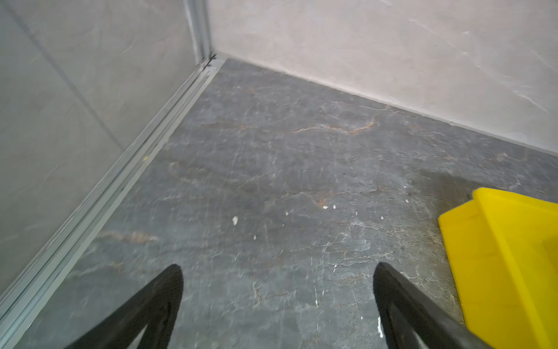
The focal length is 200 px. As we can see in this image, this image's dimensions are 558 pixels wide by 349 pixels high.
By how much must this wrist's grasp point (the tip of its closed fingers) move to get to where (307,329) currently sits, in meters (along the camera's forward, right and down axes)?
(0.120, 0.032, 0.114)

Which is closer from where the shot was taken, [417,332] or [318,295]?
[417,332]

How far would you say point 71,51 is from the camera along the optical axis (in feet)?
0.768

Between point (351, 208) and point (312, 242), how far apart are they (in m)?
0.082

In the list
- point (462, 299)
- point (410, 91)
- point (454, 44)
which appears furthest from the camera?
point (410, 91)

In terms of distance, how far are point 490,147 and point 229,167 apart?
1.752ft

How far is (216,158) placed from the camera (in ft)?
1.027

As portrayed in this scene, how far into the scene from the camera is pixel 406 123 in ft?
1.362

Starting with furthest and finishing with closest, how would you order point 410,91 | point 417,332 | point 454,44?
point 410,91 → point 454,44 → point 417,332

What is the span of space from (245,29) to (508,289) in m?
0.549

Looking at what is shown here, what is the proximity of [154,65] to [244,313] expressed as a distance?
0.400 m

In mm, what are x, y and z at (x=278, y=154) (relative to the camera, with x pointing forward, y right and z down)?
(331, 0, -22)

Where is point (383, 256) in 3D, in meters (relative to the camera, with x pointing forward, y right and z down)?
(0.263, 0.142, 0.112)

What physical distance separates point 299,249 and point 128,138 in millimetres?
342

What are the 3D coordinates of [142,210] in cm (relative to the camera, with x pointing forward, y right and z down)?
(25.8, -18.0, 5.2)

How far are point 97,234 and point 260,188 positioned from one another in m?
0.207

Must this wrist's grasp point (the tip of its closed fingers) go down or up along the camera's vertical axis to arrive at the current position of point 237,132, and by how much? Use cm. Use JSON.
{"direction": "up", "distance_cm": 10.9}

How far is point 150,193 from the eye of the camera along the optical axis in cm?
27.1

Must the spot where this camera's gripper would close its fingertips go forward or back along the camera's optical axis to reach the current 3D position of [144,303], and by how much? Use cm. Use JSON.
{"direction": "back", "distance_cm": 2.4}

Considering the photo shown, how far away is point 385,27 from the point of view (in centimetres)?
36.2

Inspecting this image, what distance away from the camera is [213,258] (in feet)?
0.783

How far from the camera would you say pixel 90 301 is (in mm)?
205

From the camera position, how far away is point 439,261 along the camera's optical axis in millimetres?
269

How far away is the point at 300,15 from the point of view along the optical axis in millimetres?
383

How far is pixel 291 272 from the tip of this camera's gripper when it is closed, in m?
0.163

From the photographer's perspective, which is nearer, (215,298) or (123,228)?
(215,298)
